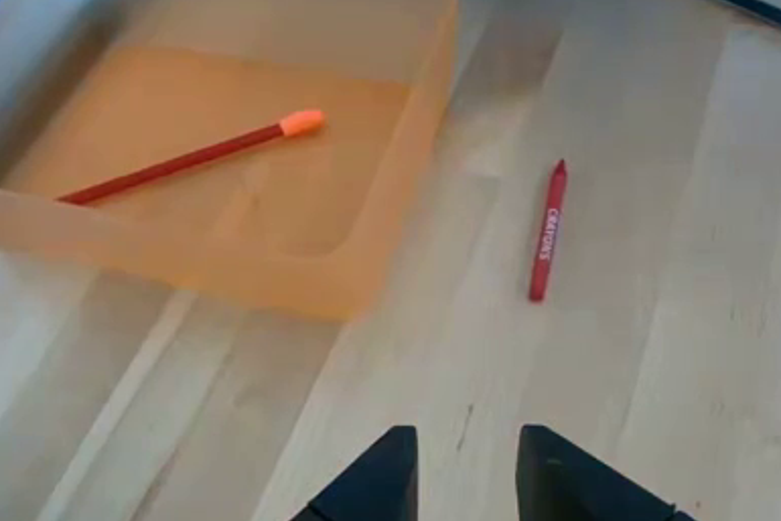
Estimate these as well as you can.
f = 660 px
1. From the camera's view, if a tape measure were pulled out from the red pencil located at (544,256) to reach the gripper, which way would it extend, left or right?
Left
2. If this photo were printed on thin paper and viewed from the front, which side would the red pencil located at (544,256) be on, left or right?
Right
